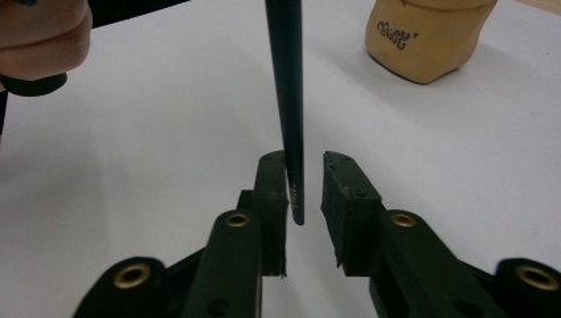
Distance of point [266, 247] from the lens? ~7.5 cm
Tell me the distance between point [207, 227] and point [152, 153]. ~7.7 cm
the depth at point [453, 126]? ~19.6 cm
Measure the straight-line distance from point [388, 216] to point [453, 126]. ~15.7 cm
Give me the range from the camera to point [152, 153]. ~20.4 cm
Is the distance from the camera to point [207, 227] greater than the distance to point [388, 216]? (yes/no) yes
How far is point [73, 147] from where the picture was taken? ~21.5 cm
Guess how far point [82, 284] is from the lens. ~14.8 cm
